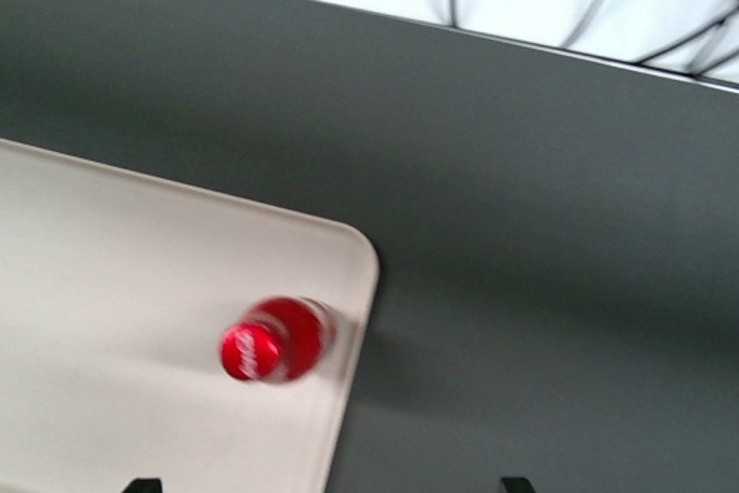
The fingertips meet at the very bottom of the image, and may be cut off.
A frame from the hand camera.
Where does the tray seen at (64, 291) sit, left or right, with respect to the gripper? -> left
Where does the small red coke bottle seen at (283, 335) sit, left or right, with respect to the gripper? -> left
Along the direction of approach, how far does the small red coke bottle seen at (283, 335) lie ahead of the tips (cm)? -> 13.6 centimeters
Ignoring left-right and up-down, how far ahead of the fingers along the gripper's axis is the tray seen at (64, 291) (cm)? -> 28.9 centimeters
